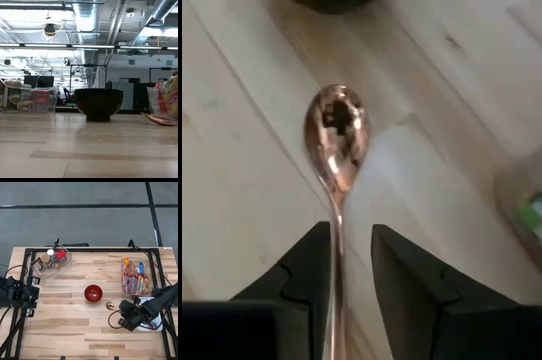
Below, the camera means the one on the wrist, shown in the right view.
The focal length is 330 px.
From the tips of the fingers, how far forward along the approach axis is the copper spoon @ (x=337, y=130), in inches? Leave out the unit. 4.1
